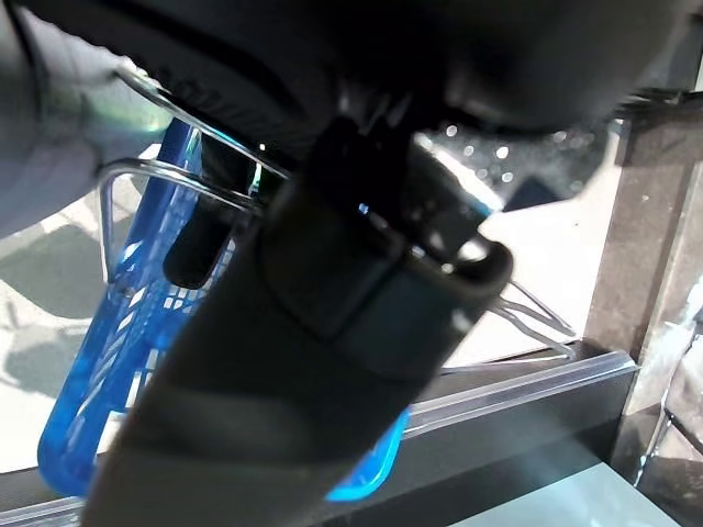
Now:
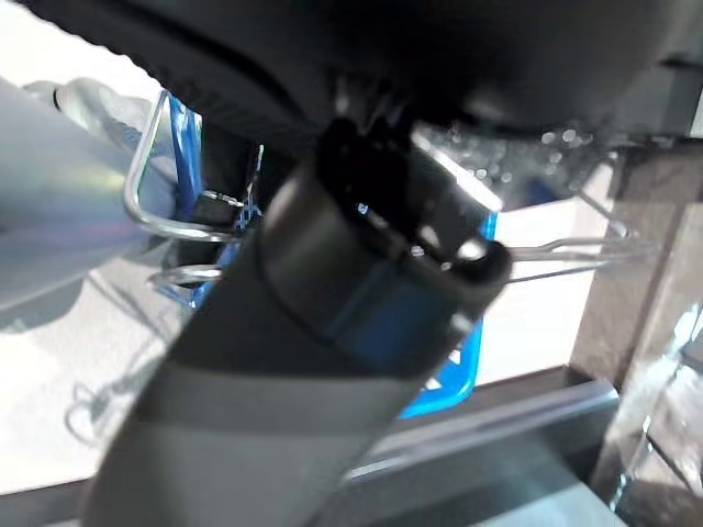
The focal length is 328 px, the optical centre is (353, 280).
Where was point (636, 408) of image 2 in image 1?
[654, 380]
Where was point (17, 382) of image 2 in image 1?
[25, 346]
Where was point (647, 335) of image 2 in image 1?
[661, 300]
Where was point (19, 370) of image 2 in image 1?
[28, 333]
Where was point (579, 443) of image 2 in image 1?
[597, 416]
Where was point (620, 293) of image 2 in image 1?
[632, 261]
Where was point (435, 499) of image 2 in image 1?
[453, 472]
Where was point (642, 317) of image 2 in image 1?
[655, 283]
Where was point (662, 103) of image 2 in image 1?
[667, 57]
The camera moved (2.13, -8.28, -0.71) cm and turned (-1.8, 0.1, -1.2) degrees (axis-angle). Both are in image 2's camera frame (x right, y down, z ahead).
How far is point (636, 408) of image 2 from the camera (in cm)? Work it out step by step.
Same point in image 1: (654, 380)
Lens distortion: small
Corrected for the turn = (654, 380) rotated by (1.8, -0.1, 1.2) degrees = (648, 375)
Shift in y = 375 − 408 = -33 px
Pixels from centre = 375 − 280 = 95 px
Depth = (focal length × move down − pixels from centre × move ahead) ÷ shift = (328 × (-8.28) − 95 × (-0.71)) ÷ (-33) = (-2715.84 − (-67.45)) ÷ (-33) = -2648.39 ÷ (-33) = 80.3 cm
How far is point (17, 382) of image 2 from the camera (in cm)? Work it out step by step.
Same point in image 1: (25, 346)
Lens distortion: too large to triangulate
Depth by eye ≈ 48.6 cm
